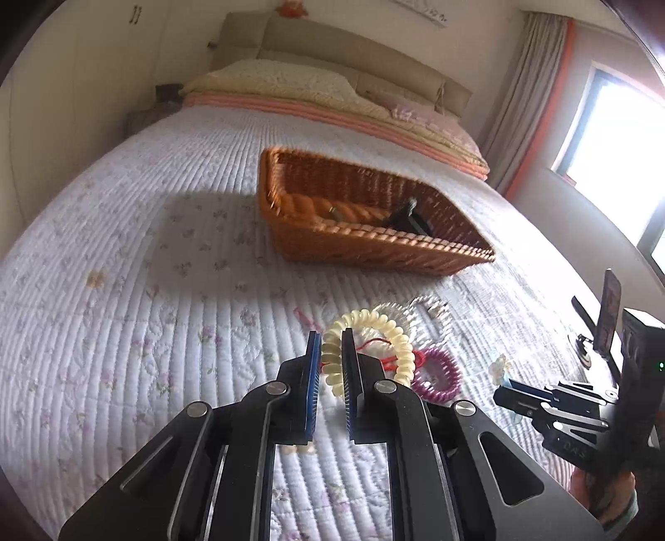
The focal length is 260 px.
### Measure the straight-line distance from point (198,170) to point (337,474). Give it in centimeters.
40.9 centimeters

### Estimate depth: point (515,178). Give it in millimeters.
1579 millimeters

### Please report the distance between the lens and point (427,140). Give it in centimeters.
114.2 centimeters

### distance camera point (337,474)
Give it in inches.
4.6 inches

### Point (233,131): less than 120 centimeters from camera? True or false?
True

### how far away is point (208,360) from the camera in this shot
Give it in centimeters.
14.8 centimeters

